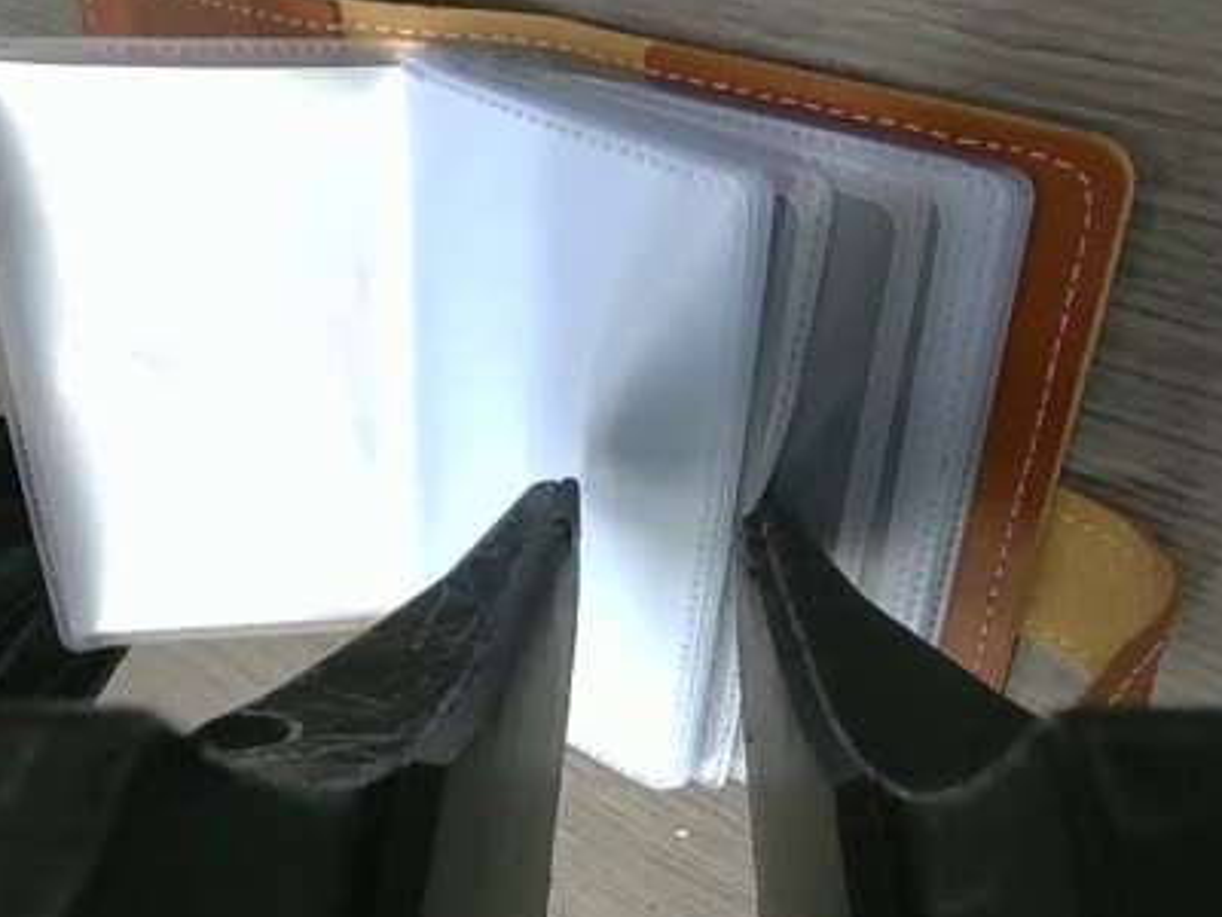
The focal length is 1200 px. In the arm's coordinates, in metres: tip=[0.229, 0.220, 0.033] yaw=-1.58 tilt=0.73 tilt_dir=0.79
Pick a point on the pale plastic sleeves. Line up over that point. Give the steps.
Pale plastic sleeves: pixel (212, 316)
Spot straight below the gripper: (655, 515)
Offset right in the picture ≈ -0.063 m
Offset up in the picture ≈ 0.018 m
Picture right, in the arm's axes = (cos(yaw), sin(yaw)) = (cos(-1.58), sin(-1.58)) = (-0.009, -1.000)
Picture up, in the arm's axes = (-sin(yaw), cos(yaw)) = (1.000, -0.009)
Move = offset right * picture right + offset up * picture up = -0.063 * (-0.009, -1.000) + 0.018 * (1.000, -0.009) = (0.019, 0.063) m
Target = tip + move = (0.229, 0.220) + (0.019, 0.063) = (0.248, 0.283) m
Length of the move = sqrt(0.019^2 + 0.063^2) = 0.066 m
Lined up already (within 0.02 m)? 0.066 >= 0.02, so no
